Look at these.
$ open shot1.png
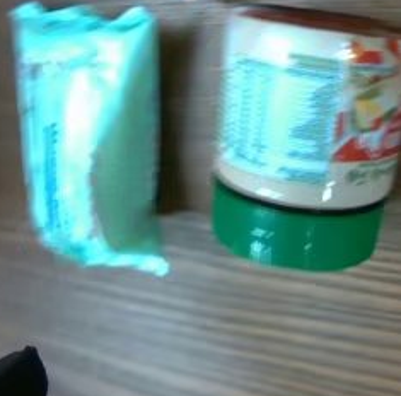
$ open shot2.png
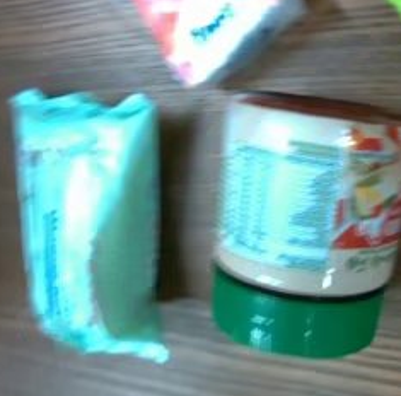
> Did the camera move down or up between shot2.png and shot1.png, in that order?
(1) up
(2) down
(2) down
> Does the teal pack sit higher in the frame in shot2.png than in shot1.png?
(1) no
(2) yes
(1) no
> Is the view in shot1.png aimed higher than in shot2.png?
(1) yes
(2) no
(2) no
